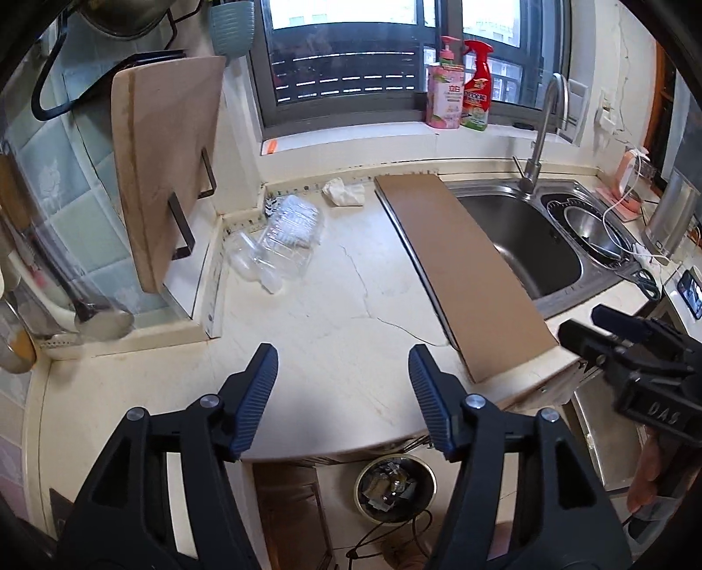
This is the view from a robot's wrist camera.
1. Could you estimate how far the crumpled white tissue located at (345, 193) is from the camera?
~0.551 m
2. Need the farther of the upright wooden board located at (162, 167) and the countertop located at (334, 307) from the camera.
The countertop
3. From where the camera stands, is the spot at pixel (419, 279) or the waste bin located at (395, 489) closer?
The spot at pixel (419, 279)
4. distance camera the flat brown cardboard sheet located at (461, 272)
~0.421 m
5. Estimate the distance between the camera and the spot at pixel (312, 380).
~0.328 m
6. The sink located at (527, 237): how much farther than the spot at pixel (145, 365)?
~0.312 m
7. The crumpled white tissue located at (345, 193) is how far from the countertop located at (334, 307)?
~0.269 m
